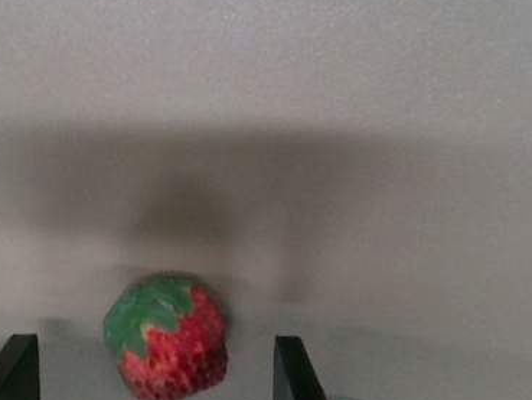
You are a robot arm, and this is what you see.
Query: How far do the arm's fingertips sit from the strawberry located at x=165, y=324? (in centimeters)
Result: 3.0cm
